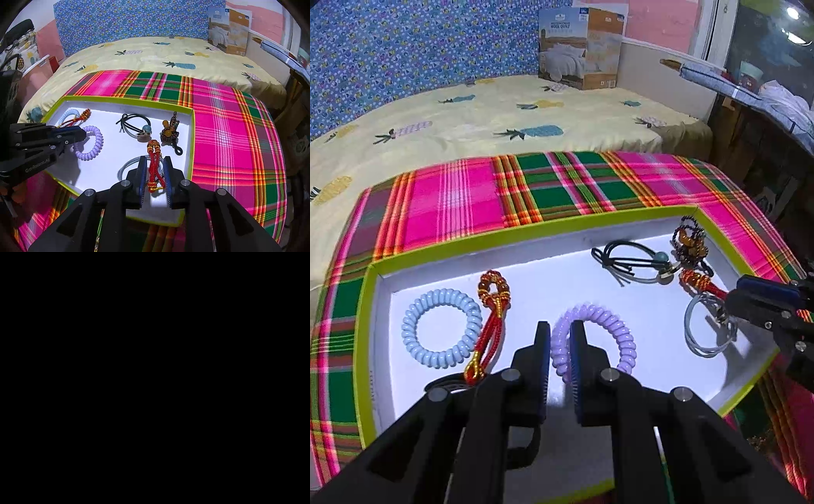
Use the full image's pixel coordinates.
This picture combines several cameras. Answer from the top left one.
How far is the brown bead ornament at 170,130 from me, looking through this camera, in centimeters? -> 15.2cm.
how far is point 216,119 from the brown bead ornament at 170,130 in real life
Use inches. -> 4.0in.
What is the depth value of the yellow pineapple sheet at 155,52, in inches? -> 26.3in.
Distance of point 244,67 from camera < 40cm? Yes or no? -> No.
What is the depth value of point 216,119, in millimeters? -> 193mm.
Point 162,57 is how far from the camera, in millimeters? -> 599mm.
